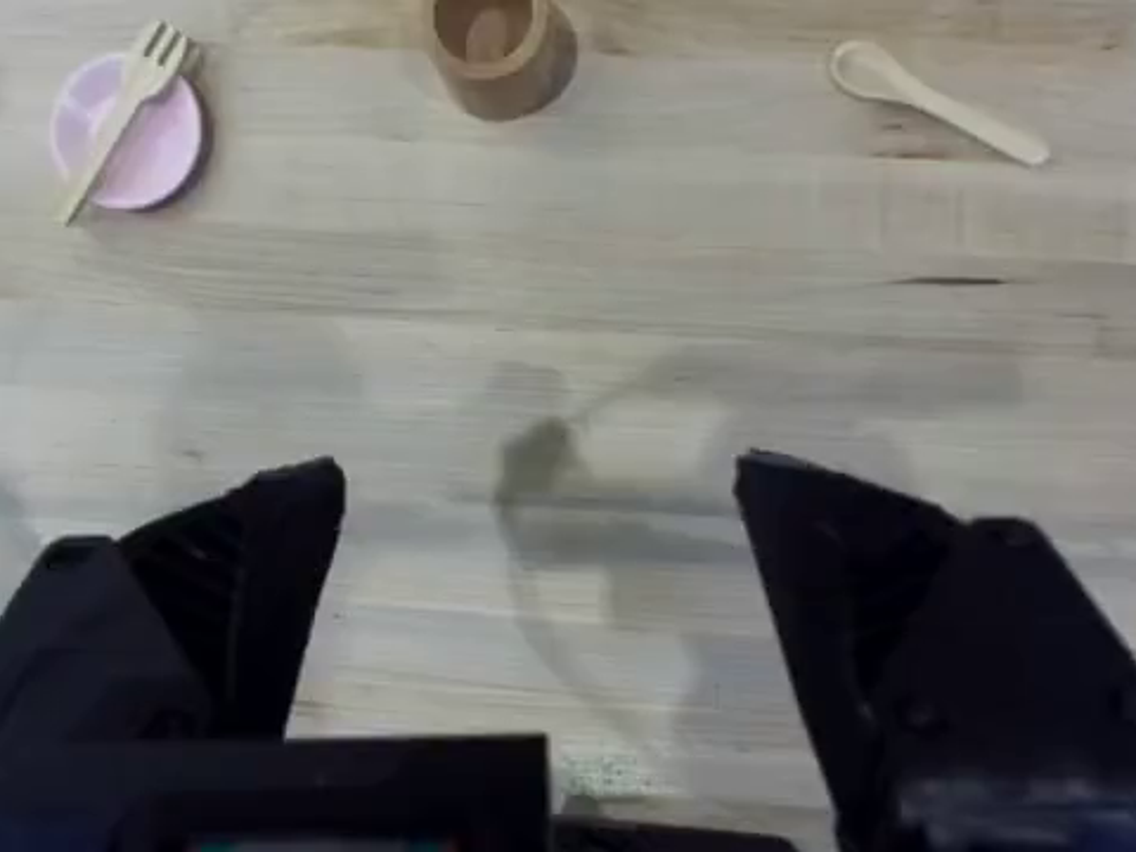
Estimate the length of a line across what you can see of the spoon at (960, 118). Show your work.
True size: about 11.0 cm
Endpoints: (834, 55), (1044, 160)
Size in the image = sqrt((1044 - 834)^2 + (160 - 55)^2) = 235 px
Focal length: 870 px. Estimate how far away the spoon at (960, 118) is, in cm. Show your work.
Depth = focal length * true size / size in the image = 870 * 11.0 / 235 = 40.7 cm
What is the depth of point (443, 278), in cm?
43.6
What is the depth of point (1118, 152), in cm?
41.1
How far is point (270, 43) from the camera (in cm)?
44.1
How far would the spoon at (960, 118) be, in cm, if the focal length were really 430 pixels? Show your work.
Depth = focal length * true size / size in the image = 430 * 11.0 / 235 = 20.1 cm
